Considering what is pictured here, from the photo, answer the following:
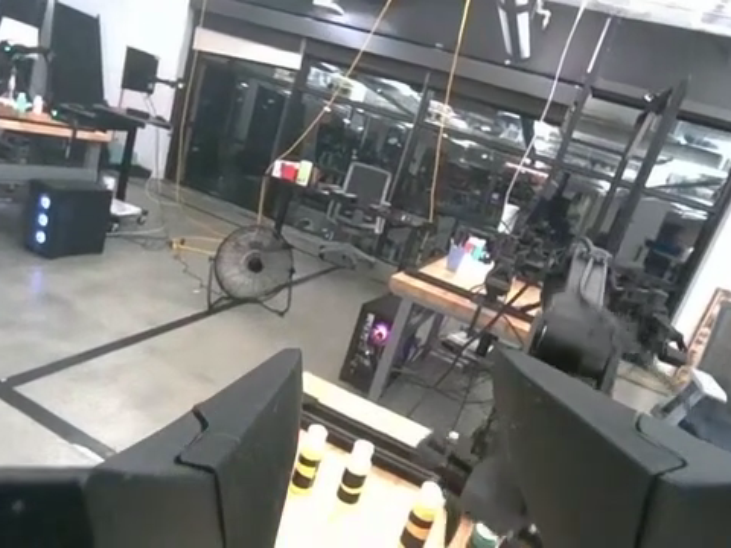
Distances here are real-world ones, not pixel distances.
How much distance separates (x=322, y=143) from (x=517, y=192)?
198.2 centimetres

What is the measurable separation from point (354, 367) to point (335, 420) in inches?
76.29

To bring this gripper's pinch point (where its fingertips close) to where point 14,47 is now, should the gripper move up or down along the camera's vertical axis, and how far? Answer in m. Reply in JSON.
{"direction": "up", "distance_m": 1.432}

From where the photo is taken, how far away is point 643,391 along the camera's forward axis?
3877 mm

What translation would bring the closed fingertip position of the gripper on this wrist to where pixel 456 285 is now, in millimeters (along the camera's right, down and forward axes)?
(393, 31, 2098)

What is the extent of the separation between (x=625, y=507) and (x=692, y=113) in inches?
198.28

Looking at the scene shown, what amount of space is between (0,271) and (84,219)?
63.5 centimetres

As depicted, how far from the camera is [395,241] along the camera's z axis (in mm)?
5008

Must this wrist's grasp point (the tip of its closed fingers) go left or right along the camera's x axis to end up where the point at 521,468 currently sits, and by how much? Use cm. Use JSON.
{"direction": "right", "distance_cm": 2.0}

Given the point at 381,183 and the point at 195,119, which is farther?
the point at 195,119

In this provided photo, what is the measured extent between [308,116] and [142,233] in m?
2.001

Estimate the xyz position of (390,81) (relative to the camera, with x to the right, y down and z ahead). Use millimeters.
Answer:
(241, -1865, 4786)

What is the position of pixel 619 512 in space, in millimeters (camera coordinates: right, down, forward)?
(34, 32, 66)

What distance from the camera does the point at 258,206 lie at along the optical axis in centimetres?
521.1

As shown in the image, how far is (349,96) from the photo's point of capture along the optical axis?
4.897 m

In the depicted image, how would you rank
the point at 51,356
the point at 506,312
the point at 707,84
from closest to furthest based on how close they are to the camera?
1. the point at 506,312
2. the point at 51,356
3. the point at 707,84

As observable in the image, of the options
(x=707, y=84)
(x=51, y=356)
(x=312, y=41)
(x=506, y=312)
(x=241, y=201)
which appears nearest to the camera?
(x=506, y=312)

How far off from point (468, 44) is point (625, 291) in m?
3.236

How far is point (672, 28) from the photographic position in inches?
161.10

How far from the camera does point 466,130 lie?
4689mm

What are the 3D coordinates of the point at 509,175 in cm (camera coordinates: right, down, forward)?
(134.8, -92.2, 464.0)

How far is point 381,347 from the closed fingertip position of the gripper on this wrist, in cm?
260.5

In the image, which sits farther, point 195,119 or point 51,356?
point 195,119

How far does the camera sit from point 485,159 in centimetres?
468.0

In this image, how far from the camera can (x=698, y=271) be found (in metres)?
3.996

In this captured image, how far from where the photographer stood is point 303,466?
690mm

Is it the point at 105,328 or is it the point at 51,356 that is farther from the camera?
the point at 105,328
